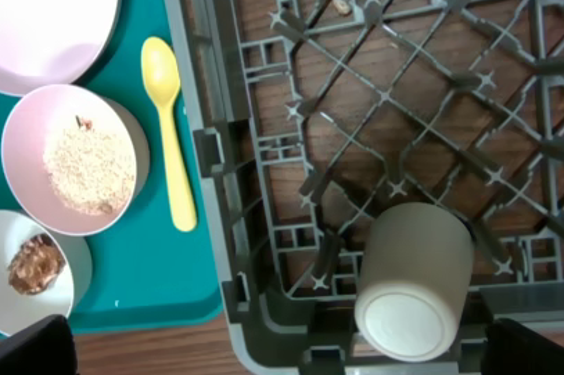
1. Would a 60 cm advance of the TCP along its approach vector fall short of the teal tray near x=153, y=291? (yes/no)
no
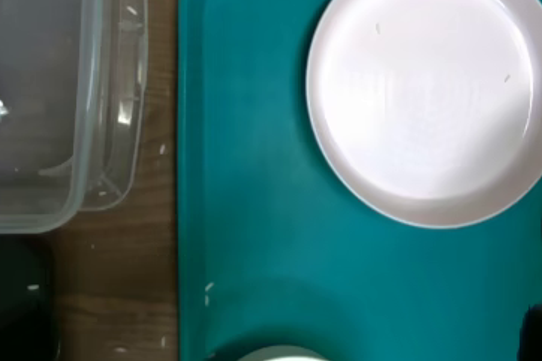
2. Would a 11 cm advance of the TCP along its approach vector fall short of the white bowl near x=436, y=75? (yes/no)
yes
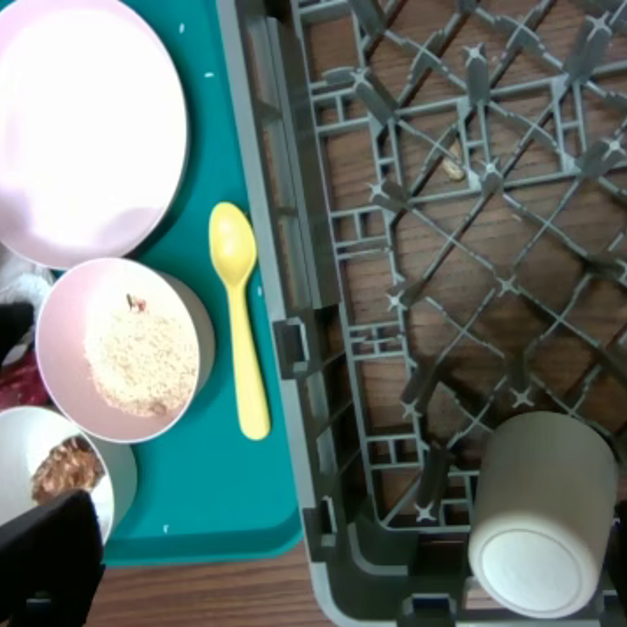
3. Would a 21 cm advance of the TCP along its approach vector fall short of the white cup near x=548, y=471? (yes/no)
no
